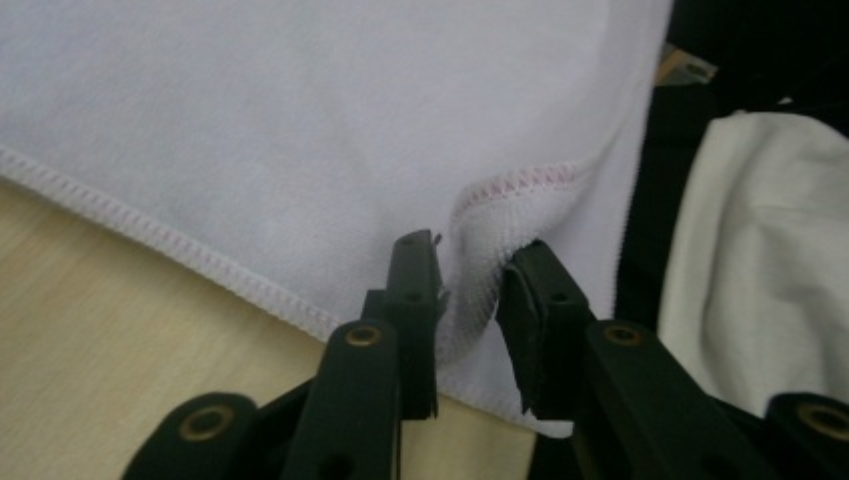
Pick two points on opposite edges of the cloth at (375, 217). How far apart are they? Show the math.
True span ~ 19.1 cm
Opposite edges: (87, 217), (623, 217)
Apparent span = 623 - 87 = 536 px
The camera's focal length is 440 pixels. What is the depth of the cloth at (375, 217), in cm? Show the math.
Distance = focal length * true span / apparent span = 440 * 19.1 / 536 = 15.7 cm
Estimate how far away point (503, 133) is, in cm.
19.3
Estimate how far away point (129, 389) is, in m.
0.123
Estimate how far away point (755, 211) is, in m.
0.245
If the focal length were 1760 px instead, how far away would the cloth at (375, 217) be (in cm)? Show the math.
Distance = focal length * true span / apparent span = 1760 * 19.1 / 536 = 62.7 cm
